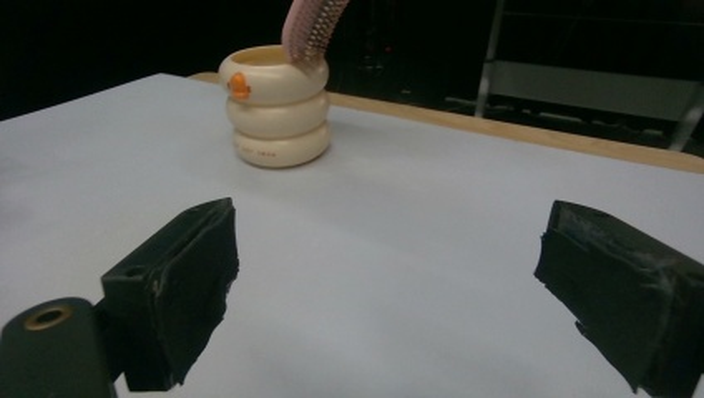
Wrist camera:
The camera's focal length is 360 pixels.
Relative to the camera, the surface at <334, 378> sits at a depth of 18.4 centimeters.
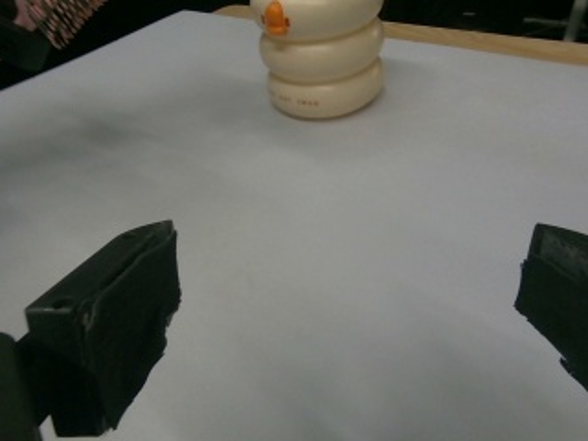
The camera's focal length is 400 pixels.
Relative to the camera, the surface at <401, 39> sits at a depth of 47.3 centimeters.
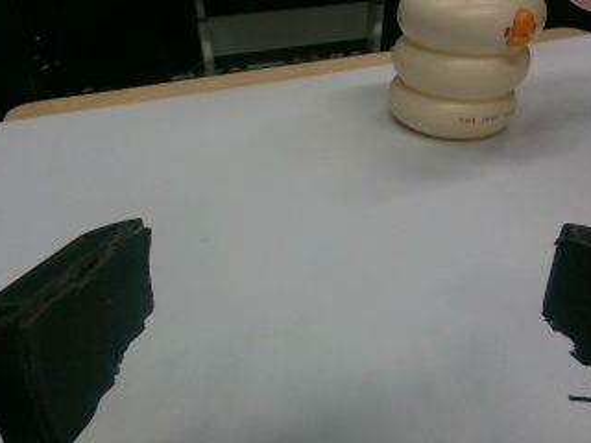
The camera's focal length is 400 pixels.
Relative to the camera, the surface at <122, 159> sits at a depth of 30.6 centimeters.
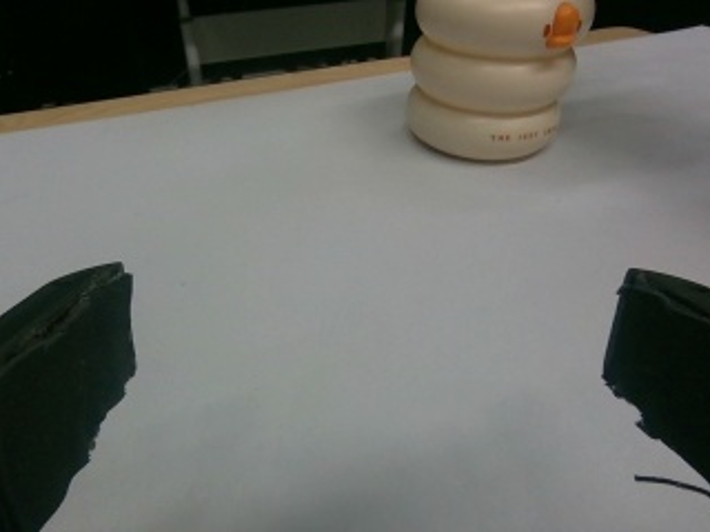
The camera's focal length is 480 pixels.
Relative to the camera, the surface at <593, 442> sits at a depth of 17.1 centimeters.
